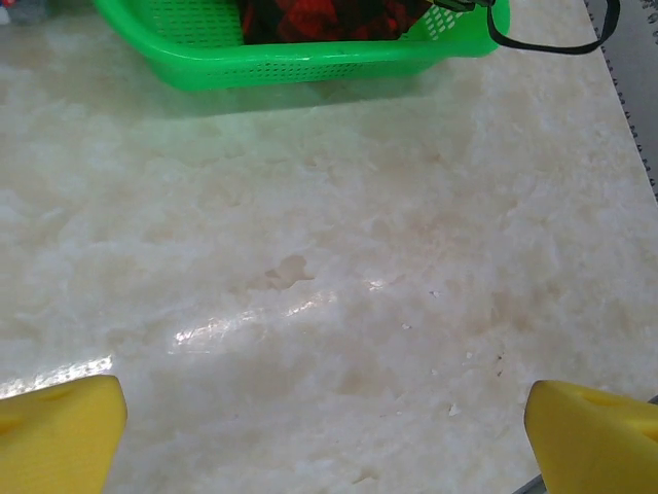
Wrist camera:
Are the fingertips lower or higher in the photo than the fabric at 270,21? Lower.
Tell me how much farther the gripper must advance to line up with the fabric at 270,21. Approx. 32.7 cm.
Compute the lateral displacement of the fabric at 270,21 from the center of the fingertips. Left 4.7 cm.
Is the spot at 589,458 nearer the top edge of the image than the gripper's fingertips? No.
